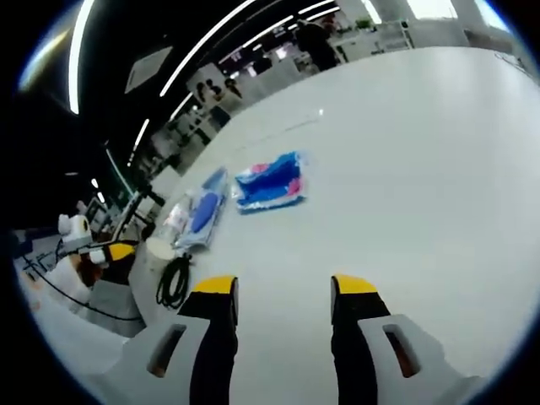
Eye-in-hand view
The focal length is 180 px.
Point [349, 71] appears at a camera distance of 54 centimeters.
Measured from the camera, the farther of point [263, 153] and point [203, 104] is point [203, 104].
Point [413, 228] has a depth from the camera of 13 centimeters.
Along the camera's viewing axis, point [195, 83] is 323 centimeters out.
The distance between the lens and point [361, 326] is 5 centimeters.
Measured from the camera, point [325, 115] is 38 centimeters away.
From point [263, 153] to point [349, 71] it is 52 centimeters.
